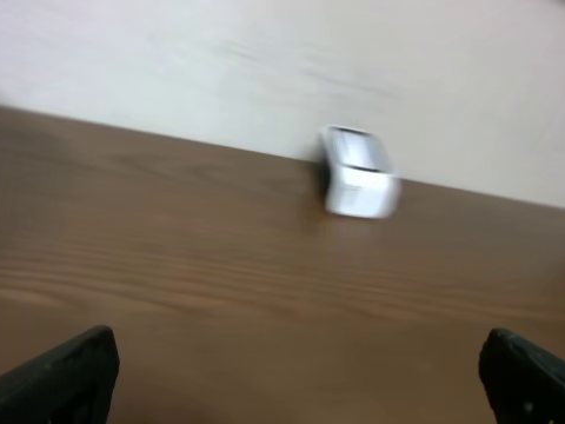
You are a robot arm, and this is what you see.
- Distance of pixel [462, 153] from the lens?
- Maybe 71.9 centimetres.
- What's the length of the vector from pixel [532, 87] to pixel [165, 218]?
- approx 67.1 centimetres
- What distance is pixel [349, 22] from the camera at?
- Looks like 54.6 centimetres.
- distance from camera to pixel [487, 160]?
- Approximately 74.1 centimetres.
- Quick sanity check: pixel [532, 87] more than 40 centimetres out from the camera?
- yes
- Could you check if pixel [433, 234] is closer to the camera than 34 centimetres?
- no
